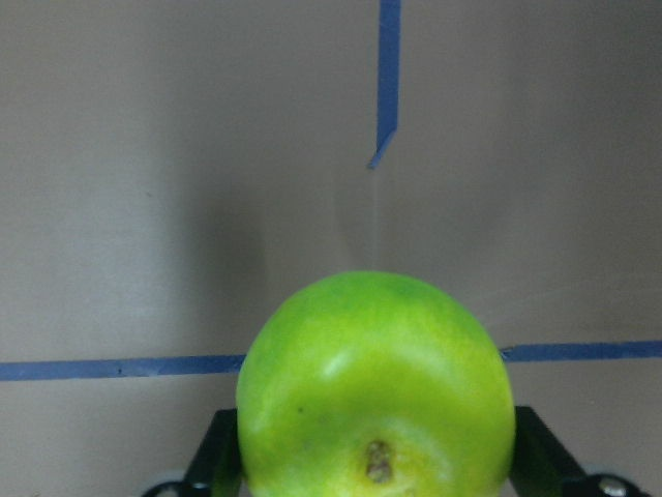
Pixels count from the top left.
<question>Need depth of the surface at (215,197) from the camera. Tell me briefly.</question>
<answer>The camera is 9.1 inches from the surface at (215,197).</answer>
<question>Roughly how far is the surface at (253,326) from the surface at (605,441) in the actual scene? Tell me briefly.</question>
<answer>roughly 8.0 inches</answer>
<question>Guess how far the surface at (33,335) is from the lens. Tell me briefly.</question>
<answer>The surface at (33,335) sits about 9.6 inches away.</answer>
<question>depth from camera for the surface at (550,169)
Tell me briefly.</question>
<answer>I'd say 9.2 inches.</answer>
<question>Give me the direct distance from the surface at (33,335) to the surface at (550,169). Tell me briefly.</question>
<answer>10.7 inches</answer>
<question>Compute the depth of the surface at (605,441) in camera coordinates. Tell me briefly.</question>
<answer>I'd say 10.4 inches.</answer>
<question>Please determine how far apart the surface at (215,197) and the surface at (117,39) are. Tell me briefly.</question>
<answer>approx 3.2 inches</answer>
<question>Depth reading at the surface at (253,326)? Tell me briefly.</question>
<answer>I'd estimate 9.6 inches.</answer>
